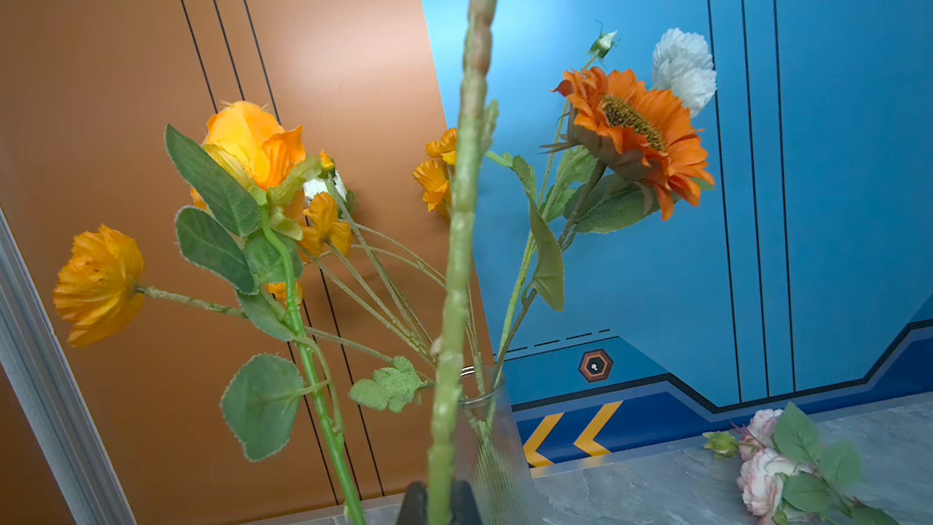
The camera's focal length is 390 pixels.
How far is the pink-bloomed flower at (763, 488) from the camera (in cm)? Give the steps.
Actual span ≈ 6.1 cm
Edges: (749, 511), (785, 456)
Apparent span = sqrt((785 - 749)^2 + (511 - 456)^2) = 66 px
Distance from the camera = focal length * actual span / apparent span = 390 * 6.1 / 66 = 36.0 cm
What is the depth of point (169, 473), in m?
0.596
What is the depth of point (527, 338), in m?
0.540
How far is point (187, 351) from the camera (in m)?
0.555
